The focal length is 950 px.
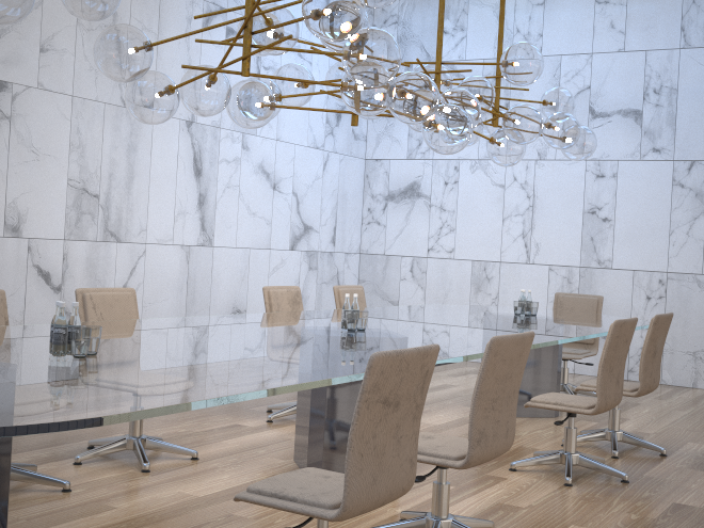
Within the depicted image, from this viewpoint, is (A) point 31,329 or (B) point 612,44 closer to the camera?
(A) point 31,329

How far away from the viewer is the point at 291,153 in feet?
36.3

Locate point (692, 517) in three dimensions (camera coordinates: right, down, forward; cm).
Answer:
(181, 135, 500)

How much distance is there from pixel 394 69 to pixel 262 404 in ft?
13.3

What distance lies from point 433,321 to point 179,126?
3.95 m

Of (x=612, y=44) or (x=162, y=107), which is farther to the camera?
(x=612, y=44)

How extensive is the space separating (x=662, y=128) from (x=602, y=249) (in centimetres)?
152

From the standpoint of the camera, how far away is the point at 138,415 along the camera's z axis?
8.83 feet

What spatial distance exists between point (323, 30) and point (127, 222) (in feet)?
17.1

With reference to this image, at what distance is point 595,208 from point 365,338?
6410 millimetres

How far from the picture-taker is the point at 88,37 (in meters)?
8.35

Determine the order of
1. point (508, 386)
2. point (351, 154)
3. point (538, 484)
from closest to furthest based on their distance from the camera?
point (508, 386) → point (538, 484) → point (351, 154)

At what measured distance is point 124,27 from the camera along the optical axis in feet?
14.9

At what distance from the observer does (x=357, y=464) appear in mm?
3162

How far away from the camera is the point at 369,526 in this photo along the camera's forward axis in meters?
4.56

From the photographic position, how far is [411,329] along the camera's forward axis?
5990mm

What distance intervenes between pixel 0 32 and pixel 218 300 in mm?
3633

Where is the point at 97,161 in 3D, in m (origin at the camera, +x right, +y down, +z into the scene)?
(-2.28, -0.92, 8.54)

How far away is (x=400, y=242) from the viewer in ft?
40.1

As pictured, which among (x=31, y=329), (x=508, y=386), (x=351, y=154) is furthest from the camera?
(x=351, y=154)

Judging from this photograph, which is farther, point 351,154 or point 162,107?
point 351,154

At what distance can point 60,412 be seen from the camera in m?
2.62

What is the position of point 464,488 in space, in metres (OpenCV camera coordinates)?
(0.64, 1.27, 5.39)
